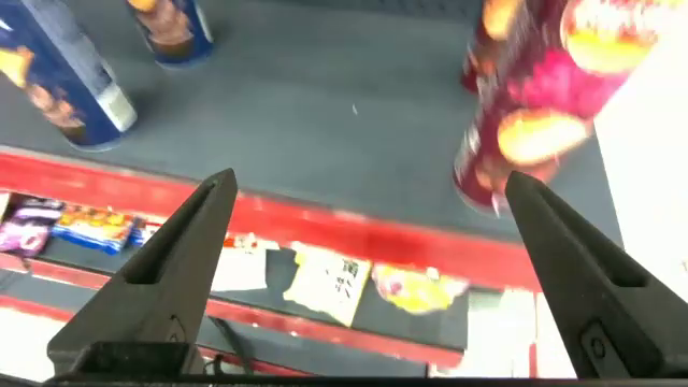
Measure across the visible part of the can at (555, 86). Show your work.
Real size: about 5.9 cm
Endpoints: (504, 50), (594, 114)
Size in the image = sqrt((594 - 504)^2 + (114 - 50)^2) = 110 px
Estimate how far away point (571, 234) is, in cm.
9.2
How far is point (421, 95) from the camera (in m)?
0.353
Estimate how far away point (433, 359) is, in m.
0.634
